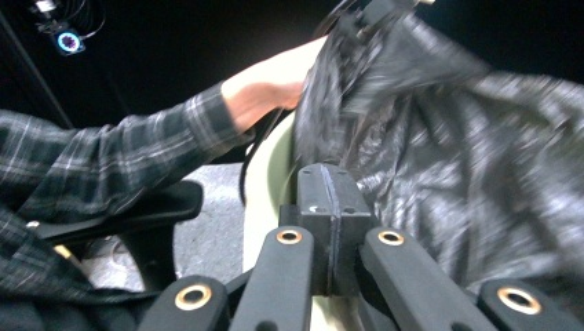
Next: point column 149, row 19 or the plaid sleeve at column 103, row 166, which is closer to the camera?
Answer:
plaid sleeve at column 103, row 166
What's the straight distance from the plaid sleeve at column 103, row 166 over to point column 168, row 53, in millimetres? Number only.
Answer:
814
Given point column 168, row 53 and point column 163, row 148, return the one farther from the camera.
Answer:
point column 168, row 53
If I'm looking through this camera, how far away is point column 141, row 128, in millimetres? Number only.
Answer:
391
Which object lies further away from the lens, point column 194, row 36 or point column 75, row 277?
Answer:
point column 194, row 36
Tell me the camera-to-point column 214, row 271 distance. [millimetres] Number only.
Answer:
1170
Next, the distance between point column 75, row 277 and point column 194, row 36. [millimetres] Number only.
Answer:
882
